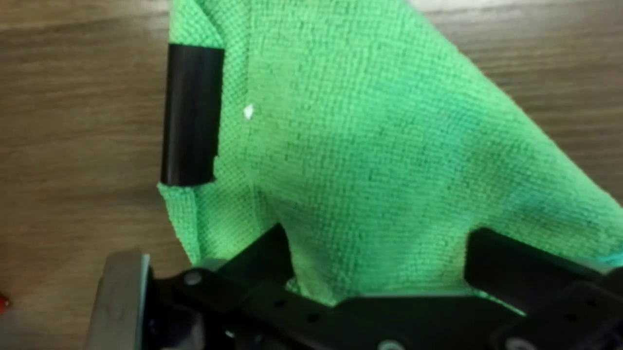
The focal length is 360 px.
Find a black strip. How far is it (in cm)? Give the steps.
Pixel: (192, 116)
Edges: (187, 186), (196, 46)
Size in pixels = √((196 − 187)² + (186 − 46)²) = 140 px
Real size ≈ 4.9 cm
Depth = focal length × real size ÷ size in pixels = 360 × 4.9 ÷ 140 = 12.6 cm
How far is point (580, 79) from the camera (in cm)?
12.4
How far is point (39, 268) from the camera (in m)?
0.15
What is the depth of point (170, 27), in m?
0.12
